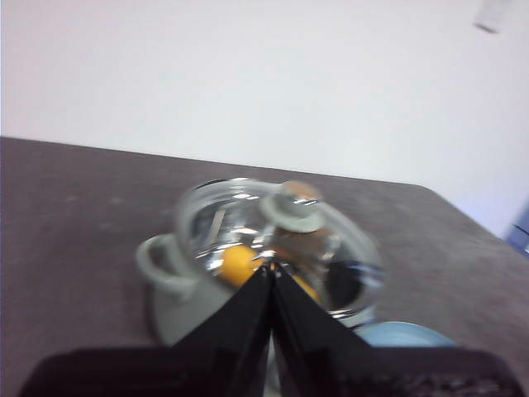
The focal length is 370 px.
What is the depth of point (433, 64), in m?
0.976
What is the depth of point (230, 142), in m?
0.886
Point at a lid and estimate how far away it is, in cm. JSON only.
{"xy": [234, 222], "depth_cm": 46.9}
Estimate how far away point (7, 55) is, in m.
0.632
